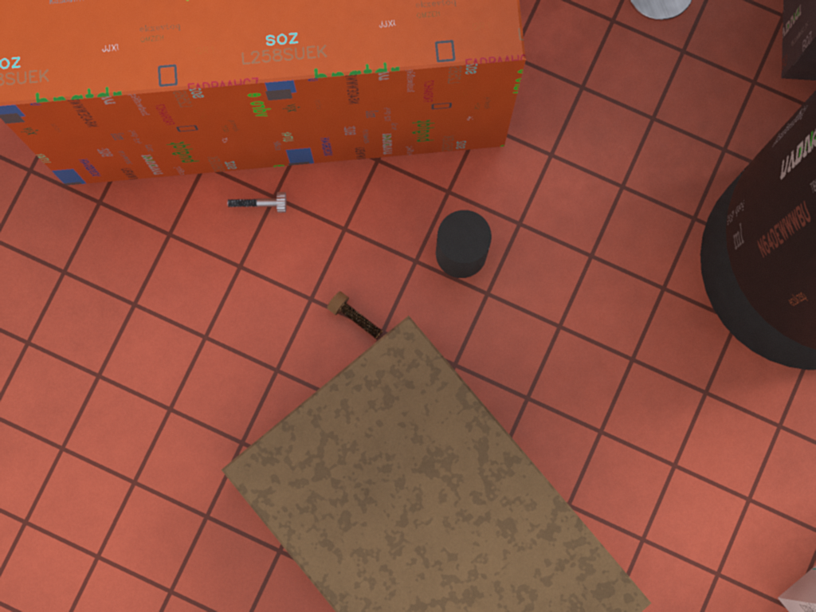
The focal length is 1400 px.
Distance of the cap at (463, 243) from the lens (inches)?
~18 inches
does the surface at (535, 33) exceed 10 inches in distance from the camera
yes
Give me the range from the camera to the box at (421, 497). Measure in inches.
~17 inches
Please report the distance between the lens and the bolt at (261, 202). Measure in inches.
~19 inches
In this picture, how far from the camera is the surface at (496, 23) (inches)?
~16 inches
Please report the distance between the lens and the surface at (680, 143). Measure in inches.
~19 inches
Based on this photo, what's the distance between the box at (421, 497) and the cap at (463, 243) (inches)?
~3 inches
